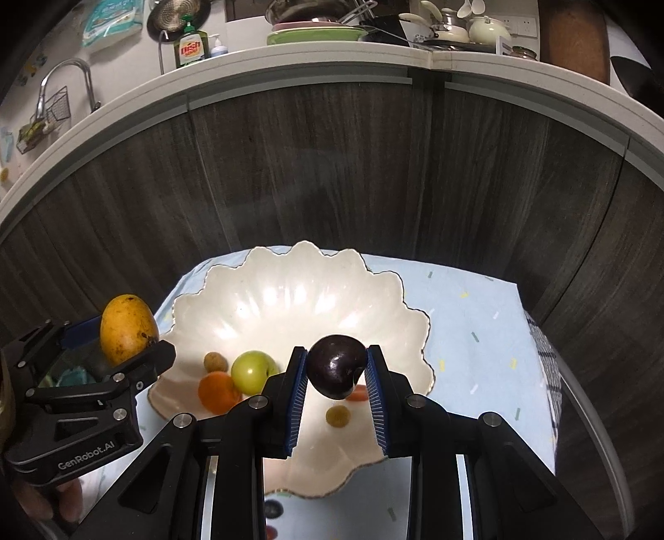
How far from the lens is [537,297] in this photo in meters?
0.318

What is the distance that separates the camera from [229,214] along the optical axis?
0.426 m

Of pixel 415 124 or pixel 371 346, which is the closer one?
pixel 371 346

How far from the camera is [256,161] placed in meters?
0.380

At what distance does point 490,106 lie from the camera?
0.272m

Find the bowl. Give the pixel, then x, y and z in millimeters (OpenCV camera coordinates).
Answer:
(291, 291), at (-57, 7, 323)

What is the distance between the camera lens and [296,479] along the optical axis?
0.525 feet

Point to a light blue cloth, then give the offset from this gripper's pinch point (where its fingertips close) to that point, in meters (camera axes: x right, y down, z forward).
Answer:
(468, 315), offset (0.175, 0.002, 0.176)

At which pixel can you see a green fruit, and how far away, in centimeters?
(253, 371), 22.2 centimeters

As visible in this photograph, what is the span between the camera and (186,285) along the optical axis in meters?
0.369

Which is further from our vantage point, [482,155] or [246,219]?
[246,219]

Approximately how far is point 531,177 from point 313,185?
14.73 inches

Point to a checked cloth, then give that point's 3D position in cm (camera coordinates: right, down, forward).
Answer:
[548, 364], at (28.0, 10.3, 23.7)

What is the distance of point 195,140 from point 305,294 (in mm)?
304

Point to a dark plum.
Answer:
(337, 364)

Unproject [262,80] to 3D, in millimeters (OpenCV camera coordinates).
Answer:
(-112, -315, 287)

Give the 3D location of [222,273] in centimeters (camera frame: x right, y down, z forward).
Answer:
(-14.3, -1.7, 30.1)

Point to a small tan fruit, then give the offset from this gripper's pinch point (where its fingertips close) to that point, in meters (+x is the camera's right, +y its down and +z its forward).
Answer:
[216,361], offset (-0.133, 0.046, 0.122)

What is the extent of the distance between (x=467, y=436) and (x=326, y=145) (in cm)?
45.4

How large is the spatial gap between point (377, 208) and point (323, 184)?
14.0 cm

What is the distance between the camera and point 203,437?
0.063m

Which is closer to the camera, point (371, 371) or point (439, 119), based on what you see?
point (371, 371)

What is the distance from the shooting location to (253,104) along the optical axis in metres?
0.311
